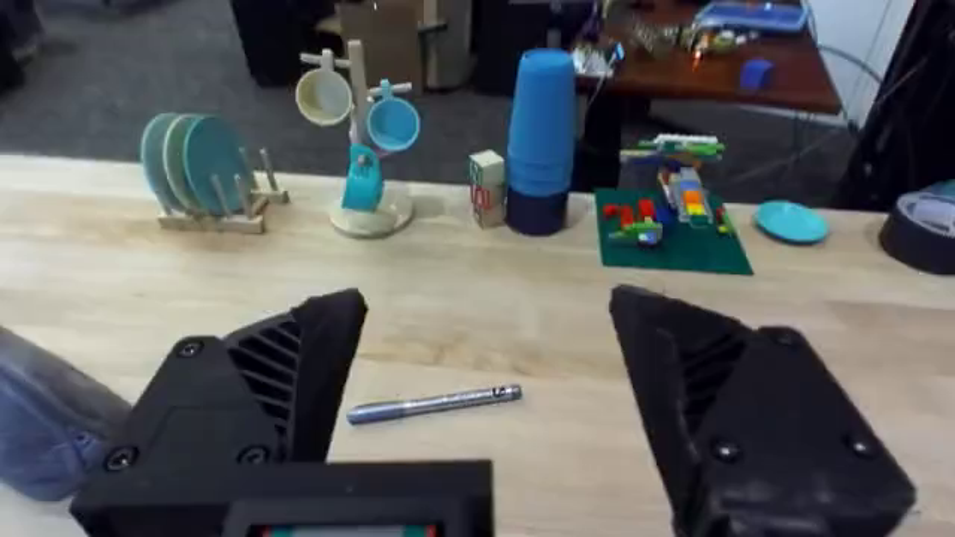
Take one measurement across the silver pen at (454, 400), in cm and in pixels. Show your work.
Physical span ≈ 14.1 cm
Opposite edges: (346, 416), (520, 391)
Span in pixels = √((520 − 346)² + (416 − 391)²) = 176 px
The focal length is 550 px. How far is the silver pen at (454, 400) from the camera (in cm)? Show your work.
Depth = focal length × physical span ÷ span in pixels = 550 × 14.1 ÷ 176 = 44.1 cm
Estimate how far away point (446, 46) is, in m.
3.169
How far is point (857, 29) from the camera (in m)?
2.437
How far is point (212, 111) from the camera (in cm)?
311.1
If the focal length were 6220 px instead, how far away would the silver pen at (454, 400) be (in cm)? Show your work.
Depth = focal length × physical span ÷ span in pixels = 6220 × 14.1 ÷ 176 = 498.3 cm
